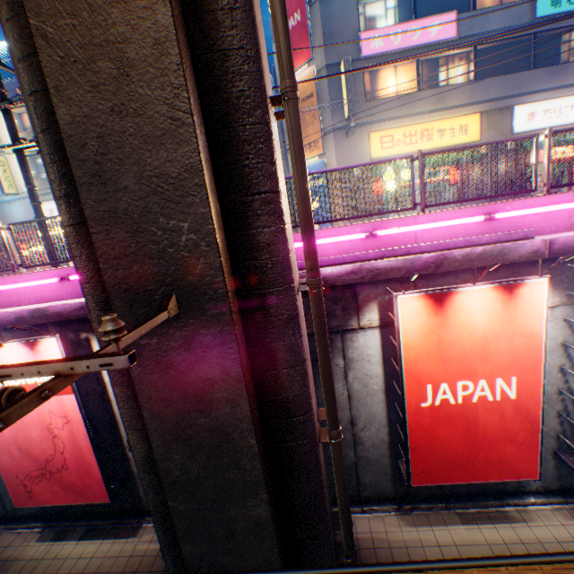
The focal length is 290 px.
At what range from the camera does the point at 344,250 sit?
6.27 meters

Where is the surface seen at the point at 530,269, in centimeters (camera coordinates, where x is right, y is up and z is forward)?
(486, 35, 572)

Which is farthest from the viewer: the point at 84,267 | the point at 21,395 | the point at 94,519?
the point at 94,519

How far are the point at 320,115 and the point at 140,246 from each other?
15499 mm

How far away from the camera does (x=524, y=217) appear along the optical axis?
5.85 metres

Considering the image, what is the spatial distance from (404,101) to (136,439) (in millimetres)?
17850

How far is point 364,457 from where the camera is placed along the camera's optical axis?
7.01m

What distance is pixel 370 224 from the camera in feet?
20.0

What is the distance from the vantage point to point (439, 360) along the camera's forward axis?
18.4 feet

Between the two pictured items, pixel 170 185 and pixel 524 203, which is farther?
pixel 524 203

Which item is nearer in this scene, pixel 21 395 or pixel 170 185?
pixel 21 395

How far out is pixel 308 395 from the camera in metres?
4.30

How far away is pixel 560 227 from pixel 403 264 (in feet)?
11.0

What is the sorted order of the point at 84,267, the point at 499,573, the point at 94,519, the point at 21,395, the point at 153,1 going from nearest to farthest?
the point at 21,395
the point at 153,1
the point at 84,267
the point at 499,573
the point at 94,519

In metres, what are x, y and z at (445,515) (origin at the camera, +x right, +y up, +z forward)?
(3.78, -5.46, 6.86)

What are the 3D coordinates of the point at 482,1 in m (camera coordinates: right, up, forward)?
(9.60, 14.05, 14.12)

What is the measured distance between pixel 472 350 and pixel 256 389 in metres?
4.24

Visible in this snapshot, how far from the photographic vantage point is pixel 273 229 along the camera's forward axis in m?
3.71

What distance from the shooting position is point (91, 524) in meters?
7.97

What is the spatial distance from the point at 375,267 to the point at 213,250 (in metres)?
3.56

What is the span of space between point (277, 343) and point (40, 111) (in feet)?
13.8

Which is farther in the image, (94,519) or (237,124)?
(94,519)

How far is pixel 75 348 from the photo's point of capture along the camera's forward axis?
271 inches
